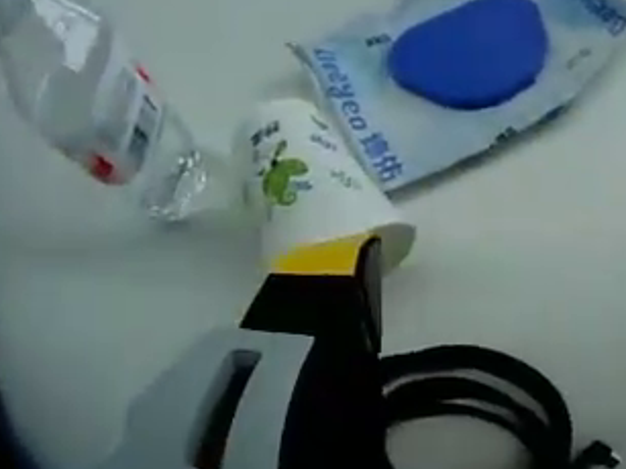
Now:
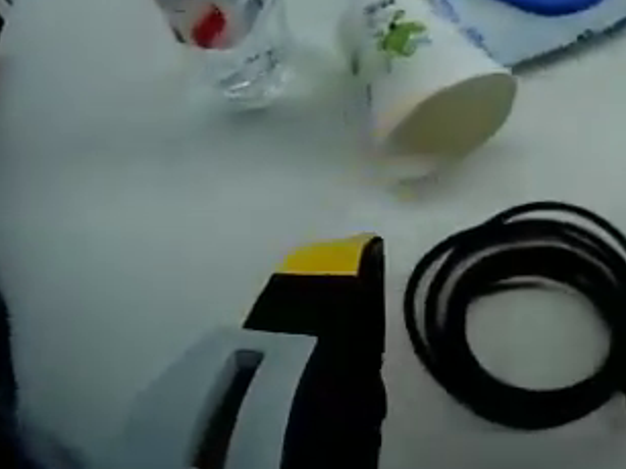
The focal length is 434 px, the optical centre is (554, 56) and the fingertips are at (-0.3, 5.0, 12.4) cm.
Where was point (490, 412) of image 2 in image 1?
out of view
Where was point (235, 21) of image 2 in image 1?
[122, 163]
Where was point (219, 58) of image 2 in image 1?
[121, 190]
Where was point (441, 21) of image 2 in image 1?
[332, 145]
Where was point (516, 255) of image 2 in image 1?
[438, 383]
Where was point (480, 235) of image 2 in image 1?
[397, 363]
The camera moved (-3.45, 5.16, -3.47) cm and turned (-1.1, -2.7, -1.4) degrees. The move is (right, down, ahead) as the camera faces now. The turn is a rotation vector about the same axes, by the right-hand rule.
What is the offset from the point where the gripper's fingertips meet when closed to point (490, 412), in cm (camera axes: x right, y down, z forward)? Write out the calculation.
Match in image 1: out of view, so can't triangulate
Depth by eye ≈ 14.2 cm
Right of the camera ≈ -2.8 cm
Down from the camera ≈ 15.8 cm
Offset = (right, down, depth) - fingertips = (-2.8, 15.8, 14.2) - (-0.3, 5.0, 12.4) = (-2.5, 10.8, 1.8) cm
If I closed now, would that point be between the fingertips? no
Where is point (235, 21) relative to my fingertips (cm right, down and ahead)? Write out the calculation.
Match in image 1: (122, 163)
Lens distortion: too large to triangulate
Depth by eye ≈ 14.6 cm
Right of the camera ≈ -13.5 cm
Down from the camera ≈ -1.5 cm
Offset = (right, down, depth) - fingertips = (-13.5, -1.5, 14.6) - (-0.3, 5.0, 12.4) = (-13.2, -6.5, 2.2) cm
If I closed now, would that point be between the fingertips? no
